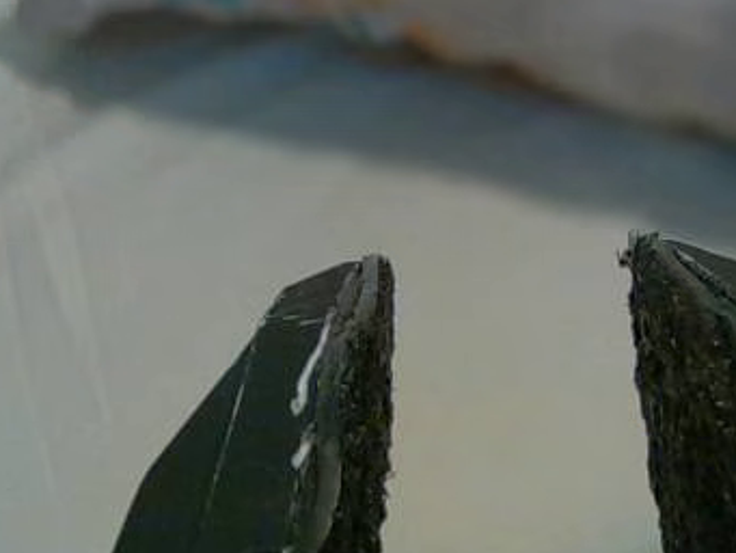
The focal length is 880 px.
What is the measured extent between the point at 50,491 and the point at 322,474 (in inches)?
9.87

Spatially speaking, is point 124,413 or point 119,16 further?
point 119,16

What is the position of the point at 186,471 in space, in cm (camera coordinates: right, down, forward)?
(-1.4, 1.5, 7.1)

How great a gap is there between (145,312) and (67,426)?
4.6 centimetres

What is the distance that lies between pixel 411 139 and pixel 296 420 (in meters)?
0.266

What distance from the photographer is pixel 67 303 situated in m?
0.335

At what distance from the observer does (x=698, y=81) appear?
23.6 centimetres

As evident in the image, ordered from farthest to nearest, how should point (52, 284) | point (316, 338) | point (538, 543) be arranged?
point (52, 284) > point (538, 543) > point (316, 338)

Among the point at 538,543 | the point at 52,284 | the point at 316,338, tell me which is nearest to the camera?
the point at 316,338

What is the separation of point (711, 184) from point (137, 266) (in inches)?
8.17

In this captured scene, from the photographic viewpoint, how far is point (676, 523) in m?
0.090

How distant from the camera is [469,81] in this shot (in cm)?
33.4

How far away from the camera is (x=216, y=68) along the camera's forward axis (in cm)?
37.8

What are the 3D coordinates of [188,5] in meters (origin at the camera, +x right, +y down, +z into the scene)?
(-0.068, -0.103, 0.330)

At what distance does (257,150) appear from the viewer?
34.9cm

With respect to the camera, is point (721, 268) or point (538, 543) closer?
point (721, 268)

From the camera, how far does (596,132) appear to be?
307 millimetres

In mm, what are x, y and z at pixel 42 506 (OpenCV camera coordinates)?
(-103, 72, 293)

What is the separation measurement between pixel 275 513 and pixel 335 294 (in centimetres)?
2.9

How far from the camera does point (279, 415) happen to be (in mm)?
74

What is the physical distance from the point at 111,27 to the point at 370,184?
0.561 feet

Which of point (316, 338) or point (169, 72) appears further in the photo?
point (169, 72)

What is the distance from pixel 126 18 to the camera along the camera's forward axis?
0.412 meters
